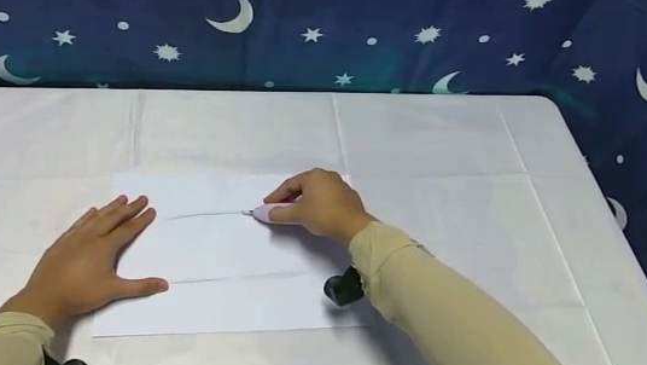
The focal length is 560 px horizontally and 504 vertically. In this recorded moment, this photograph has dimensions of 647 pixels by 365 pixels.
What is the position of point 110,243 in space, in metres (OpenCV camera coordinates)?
(-0.232, 0.073, 0.613)

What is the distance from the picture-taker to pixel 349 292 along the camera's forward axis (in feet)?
1.829

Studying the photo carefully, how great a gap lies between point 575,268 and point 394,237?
343 mm

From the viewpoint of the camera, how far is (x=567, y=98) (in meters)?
0.948

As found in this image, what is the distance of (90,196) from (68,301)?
0.161m

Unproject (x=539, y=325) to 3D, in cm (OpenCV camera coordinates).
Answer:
(24.9, 18.1, 69.7)

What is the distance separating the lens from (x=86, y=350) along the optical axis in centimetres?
57.8

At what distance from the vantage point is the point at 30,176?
0.671 meters

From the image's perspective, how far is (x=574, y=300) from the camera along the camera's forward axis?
0.720m

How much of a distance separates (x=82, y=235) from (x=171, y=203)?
0.111m

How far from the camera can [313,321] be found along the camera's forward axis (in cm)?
64.0

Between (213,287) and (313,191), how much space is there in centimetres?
16.6

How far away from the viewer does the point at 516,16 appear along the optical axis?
76.5 cm

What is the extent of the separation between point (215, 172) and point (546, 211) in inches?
17.45

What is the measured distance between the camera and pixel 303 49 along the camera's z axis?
0.775 m

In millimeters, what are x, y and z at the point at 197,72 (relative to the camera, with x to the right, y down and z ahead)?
(-180, -172, 779)

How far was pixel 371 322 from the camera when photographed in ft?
2.152
